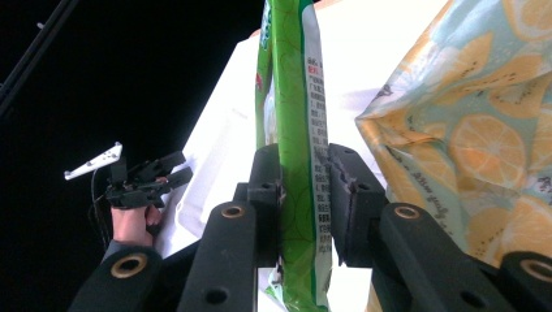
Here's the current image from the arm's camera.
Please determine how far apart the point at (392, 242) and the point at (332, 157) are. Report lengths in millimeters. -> Looks like 37 mm.
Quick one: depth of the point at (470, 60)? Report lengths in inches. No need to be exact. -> That's 4 in.
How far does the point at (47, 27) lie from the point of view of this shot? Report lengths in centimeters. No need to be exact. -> I'd say 94 cm.
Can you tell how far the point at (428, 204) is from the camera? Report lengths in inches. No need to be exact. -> It's about 4 in away.
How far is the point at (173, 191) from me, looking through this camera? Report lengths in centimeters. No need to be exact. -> About 53 cm from the camera.
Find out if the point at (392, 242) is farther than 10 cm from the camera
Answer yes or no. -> no
